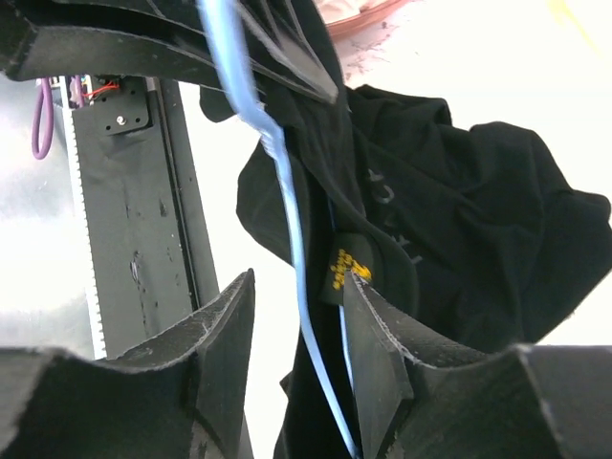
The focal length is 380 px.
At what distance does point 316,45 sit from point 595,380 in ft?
0.568

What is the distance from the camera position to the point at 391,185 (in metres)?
0.414

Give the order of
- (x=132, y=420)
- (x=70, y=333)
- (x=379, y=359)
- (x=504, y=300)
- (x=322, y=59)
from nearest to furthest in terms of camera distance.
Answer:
1. (x=132, y=420)
2. (x=379, y=359)
3. (x=322, y=59)
4. (x=504, y=300)
5. (x=70, y=333)

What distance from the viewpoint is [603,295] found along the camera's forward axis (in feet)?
1.367

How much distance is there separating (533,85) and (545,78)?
0.018 m

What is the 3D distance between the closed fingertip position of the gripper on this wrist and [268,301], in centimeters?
30.3

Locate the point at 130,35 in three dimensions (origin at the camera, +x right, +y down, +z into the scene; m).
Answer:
(-0.049, -0.055, 0.104)

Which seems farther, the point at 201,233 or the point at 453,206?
the point at 201,233

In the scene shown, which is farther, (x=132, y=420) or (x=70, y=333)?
(x=70, y=333)

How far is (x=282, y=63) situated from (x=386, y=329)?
105 millimetres

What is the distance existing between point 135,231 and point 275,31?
0.386 meters

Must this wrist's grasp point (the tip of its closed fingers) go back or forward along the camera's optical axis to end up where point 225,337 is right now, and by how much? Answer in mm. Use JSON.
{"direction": "back", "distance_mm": 62}

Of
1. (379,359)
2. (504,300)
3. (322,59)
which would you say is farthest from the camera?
(504,300)

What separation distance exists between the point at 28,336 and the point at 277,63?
49.4 centimetres

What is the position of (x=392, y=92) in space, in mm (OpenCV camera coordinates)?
(110, -172, 465)

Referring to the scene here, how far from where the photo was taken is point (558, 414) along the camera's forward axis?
0.031m

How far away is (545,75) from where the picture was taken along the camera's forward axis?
0.459 meters

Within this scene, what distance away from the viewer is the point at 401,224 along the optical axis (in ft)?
1.338

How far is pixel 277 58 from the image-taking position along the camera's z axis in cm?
13.8

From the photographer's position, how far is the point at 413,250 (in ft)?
1.364

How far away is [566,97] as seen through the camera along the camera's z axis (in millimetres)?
453

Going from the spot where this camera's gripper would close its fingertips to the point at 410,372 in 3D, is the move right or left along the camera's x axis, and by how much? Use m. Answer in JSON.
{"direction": "right", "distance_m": 0.017}

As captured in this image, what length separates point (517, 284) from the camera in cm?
39.4

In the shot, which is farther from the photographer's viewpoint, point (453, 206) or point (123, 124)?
point (123, 124)

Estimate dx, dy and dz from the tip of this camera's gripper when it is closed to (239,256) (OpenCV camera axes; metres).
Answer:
(-0.076, 0.011, 0.304)

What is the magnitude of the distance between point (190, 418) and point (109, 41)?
0.099 meters

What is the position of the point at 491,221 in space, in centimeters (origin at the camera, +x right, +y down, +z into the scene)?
(20.9, -1.0, 41.4)
